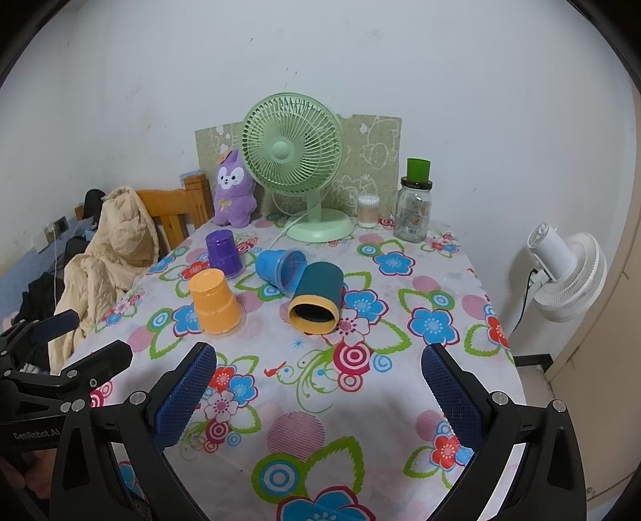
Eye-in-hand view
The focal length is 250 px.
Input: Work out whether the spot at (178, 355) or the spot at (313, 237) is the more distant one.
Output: the spot at (313, 237)
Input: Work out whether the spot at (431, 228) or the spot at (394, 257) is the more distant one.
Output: the spot at (431, 228)
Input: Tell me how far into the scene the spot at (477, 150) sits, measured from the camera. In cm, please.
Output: 50.1 cm
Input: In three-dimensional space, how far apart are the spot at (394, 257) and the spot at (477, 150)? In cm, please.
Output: 40.5 cm
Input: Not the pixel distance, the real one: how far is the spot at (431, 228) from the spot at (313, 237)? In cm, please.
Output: 32.1 cm
